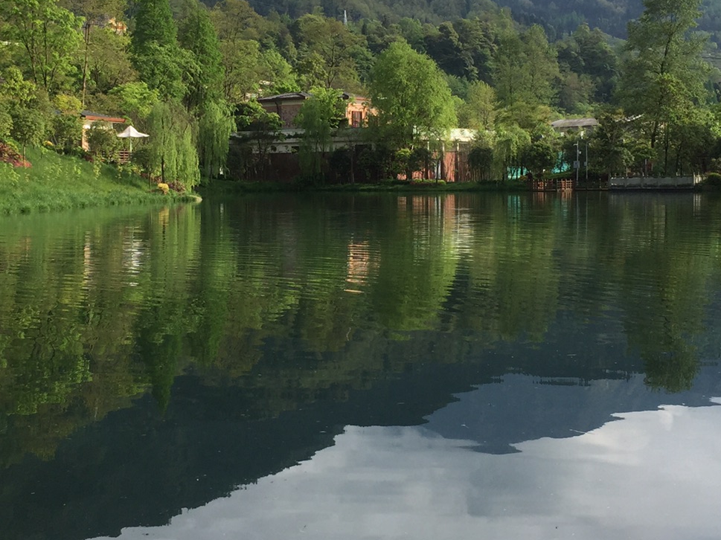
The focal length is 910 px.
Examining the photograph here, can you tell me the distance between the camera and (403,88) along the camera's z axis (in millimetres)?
63876

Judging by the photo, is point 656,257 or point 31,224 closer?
point 656,257

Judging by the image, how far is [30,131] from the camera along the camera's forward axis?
43.1 meters

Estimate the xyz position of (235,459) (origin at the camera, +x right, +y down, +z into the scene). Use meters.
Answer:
(-1.05, 1.57, 7.55)

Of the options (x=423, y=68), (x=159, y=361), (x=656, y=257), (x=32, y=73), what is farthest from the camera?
(x=423, y=68)

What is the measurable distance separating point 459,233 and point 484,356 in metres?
18.0

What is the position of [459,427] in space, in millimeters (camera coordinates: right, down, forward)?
(897, 1440, 8452)

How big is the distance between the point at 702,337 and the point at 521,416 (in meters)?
4.76

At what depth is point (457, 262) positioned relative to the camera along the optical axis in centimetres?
2068

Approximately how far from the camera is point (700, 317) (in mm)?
13850

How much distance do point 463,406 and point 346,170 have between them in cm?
5883

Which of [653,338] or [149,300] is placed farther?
[149,300]

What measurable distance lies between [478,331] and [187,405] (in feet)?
16.5

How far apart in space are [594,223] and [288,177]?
124 feet

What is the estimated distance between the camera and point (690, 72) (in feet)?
198

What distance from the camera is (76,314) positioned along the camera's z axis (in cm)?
1352

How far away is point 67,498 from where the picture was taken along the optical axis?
6598 millimetres

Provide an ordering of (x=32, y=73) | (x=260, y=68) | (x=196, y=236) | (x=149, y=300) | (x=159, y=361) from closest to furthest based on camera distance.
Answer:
(x=159, y=361)
(x=149, y=300)
(x=196, y=236)
(x=32, y=73)
(x=260, y=68)

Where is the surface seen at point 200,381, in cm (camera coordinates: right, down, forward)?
(-175, 121, 984)

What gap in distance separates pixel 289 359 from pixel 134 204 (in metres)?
35.4

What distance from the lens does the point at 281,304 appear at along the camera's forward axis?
48.4ft

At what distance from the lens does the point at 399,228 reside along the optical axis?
3099 cm

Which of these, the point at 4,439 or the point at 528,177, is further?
the point at 528,177
